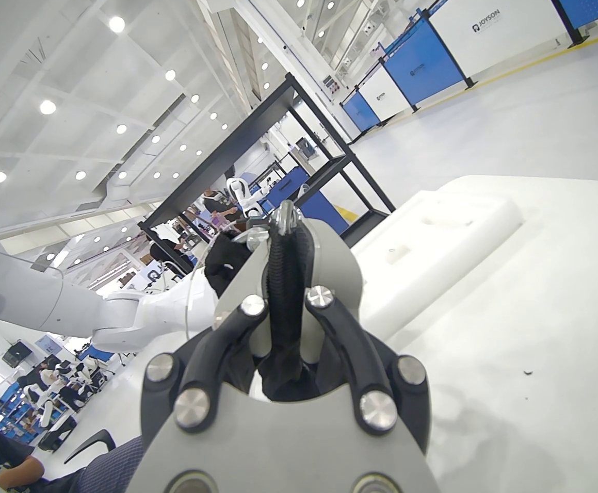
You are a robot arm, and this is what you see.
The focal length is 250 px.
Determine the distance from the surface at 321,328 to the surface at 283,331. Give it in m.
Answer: Around 0.035 meters
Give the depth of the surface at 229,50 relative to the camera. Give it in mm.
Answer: Around 4534 millimeters
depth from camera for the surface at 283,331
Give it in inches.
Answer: Around 4.4 inches
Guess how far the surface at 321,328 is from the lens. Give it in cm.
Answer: Around 8.2 centimeters
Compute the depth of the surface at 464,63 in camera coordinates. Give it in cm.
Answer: Around 282.0 centimeters
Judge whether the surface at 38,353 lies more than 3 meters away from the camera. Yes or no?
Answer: Yes
